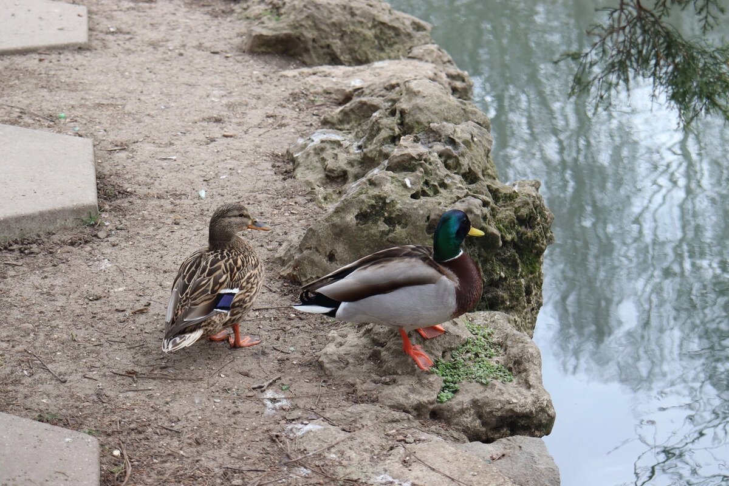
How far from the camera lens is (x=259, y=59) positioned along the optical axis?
17125mm

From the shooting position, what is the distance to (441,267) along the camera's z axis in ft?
24.8

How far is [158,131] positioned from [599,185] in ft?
15.2

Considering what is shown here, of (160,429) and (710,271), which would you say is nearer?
(160,429)

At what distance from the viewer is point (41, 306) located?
8.77 m

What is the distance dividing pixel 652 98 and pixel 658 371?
5102 mm

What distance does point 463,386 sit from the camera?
7.65 meters

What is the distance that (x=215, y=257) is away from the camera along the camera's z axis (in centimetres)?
805

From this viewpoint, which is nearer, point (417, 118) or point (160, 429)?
point (160, 429)

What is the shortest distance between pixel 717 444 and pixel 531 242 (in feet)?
5.71

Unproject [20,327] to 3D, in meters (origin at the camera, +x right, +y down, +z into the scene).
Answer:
(-1.83, 0.45, 8.32)

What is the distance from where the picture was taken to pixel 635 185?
15.5 m

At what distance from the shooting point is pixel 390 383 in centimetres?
765

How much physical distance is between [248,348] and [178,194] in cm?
343

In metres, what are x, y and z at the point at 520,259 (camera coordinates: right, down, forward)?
(1.01, 0.10, 10.09)

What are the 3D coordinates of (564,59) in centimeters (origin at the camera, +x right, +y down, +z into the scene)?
(258, -237, 2017)

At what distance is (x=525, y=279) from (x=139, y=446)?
13.1ft

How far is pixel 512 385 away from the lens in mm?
7707

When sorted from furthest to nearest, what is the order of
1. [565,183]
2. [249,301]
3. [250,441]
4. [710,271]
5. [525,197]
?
[565,183] > [710,271] > [525,197] > [249,301] > [250,441]

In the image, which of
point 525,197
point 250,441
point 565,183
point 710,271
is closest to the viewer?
point 250,441

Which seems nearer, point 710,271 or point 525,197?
point 525,197

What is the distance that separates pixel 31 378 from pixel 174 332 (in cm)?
72

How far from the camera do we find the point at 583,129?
17437 mm
